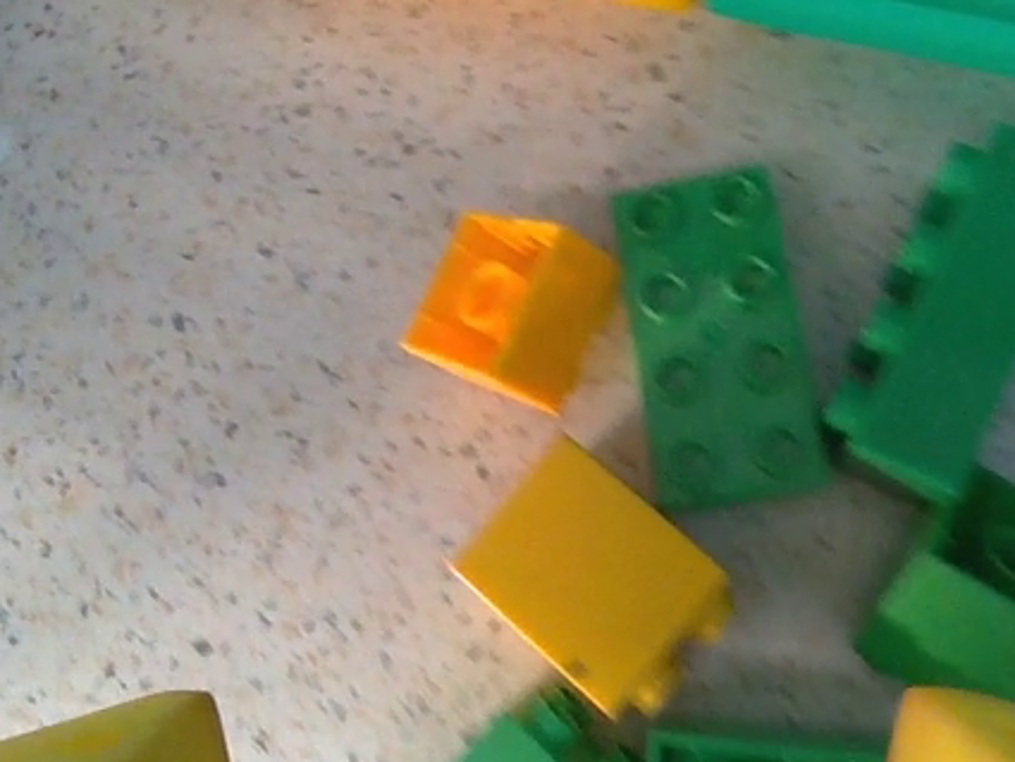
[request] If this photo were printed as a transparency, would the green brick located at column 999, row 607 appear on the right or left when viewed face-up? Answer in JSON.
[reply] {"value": "right"}
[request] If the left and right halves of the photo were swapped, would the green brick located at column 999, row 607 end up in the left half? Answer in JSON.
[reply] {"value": "yes"}
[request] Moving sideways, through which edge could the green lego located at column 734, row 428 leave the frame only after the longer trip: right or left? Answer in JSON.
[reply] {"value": "left"}
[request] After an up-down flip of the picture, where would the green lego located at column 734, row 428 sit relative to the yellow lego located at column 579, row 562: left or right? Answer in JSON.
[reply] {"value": "right"}
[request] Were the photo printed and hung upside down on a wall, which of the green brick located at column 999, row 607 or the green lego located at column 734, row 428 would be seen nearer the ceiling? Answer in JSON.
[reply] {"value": "the green brick"}
